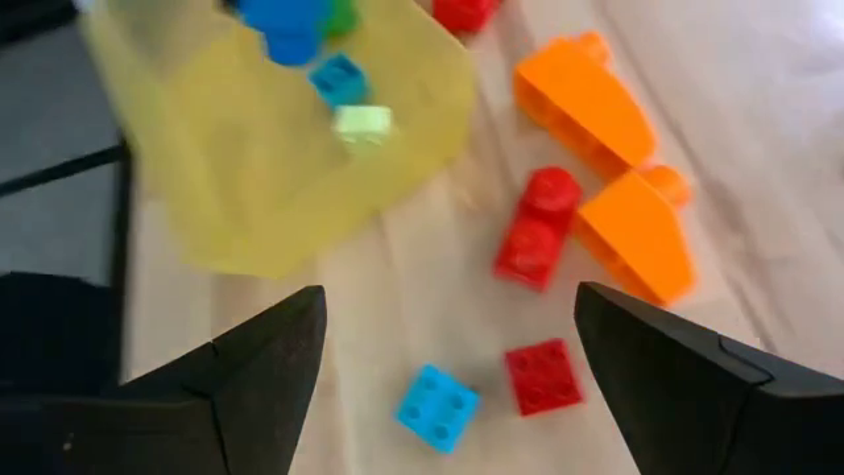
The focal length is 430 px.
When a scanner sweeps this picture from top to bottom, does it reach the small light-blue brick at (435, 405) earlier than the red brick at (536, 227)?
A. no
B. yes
A. no
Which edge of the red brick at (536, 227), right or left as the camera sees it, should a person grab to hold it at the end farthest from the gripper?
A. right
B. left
A. right
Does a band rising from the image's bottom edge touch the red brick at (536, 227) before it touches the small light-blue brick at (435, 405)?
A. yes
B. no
B. no
